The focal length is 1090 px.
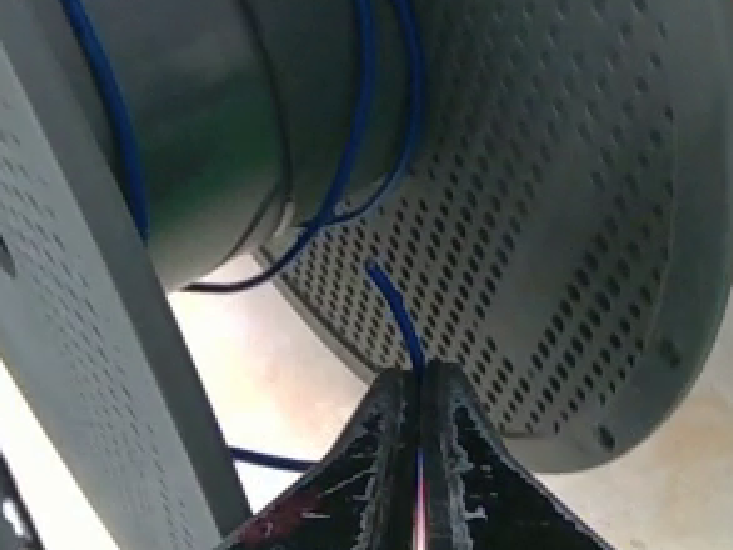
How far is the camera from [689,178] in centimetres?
12.6

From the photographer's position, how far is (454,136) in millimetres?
164

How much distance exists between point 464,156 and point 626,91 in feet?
0.130

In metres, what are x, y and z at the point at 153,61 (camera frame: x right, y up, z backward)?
(-0.028, 0.029, -0.145)

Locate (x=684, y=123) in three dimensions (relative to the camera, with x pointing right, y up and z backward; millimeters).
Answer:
(37, 18, -123)

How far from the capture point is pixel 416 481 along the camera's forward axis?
109mm

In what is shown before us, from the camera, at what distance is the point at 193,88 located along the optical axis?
0.149 metres

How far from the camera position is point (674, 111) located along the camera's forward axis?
0.123 m

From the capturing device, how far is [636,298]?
0.480 feet

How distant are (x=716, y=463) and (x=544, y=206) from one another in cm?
10.4

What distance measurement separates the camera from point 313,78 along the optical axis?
15.8 centimetres

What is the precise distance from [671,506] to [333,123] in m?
0.124

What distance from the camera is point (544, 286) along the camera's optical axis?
0.535ft

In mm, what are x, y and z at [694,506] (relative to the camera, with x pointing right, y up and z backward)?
(71, -50, -231)

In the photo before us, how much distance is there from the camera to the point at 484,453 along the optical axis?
109 mm
